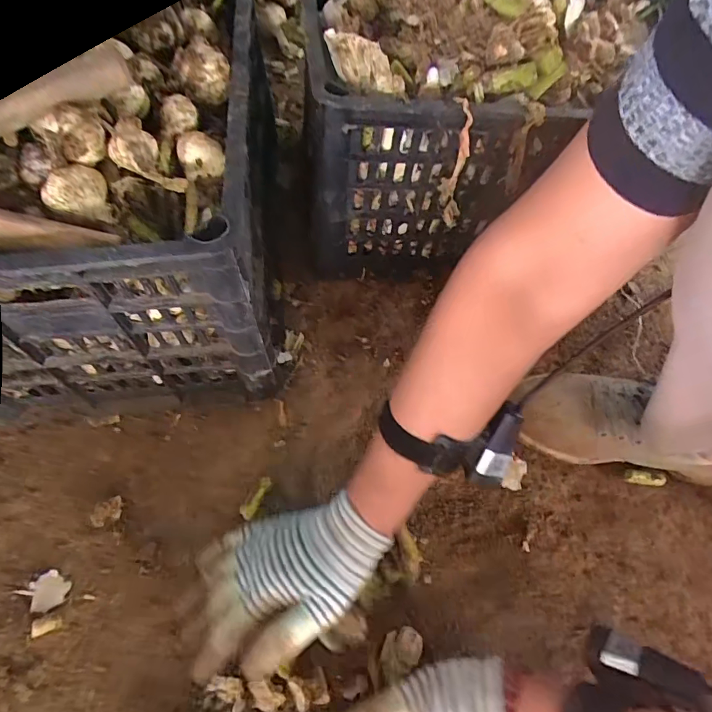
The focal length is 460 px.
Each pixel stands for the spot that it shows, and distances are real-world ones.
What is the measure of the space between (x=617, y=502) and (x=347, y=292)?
0.37 meters

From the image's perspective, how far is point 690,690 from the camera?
0.29 m

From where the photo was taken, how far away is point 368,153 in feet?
1.43

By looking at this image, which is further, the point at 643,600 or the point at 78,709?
the point at 643,600

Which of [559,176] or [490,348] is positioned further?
[490,348]

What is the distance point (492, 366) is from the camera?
30.9 centimetres

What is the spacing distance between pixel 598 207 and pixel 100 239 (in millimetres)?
297

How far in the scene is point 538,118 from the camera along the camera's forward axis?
0.40 metres

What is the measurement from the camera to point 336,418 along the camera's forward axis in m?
0.48

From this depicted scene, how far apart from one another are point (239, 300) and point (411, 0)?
30.9 centimetres

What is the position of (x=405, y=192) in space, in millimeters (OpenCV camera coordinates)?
(50, -166, 473)

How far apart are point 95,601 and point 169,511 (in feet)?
0.28

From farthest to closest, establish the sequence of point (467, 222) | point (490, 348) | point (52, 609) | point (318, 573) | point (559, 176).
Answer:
1. point (467, 222)
2. point (52, 609)
3. point (318, 573)
4. point (490, 348)
5. point (559, 176)

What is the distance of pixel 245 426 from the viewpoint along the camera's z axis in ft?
1.54

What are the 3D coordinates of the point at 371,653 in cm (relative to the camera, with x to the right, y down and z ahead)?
(1.2, 23.4, 36.5)

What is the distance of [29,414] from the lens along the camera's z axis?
1.529ft

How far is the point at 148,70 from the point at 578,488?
21.38 inches

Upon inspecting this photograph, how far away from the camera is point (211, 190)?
1.236 ft

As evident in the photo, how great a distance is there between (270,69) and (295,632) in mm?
814

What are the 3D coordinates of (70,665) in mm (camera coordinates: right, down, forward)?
(-225, 243, 364)

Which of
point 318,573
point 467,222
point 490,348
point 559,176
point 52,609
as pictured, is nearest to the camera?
point 559,176

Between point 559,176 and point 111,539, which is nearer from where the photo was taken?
point 559,176

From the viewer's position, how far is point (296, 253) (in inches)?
21.23
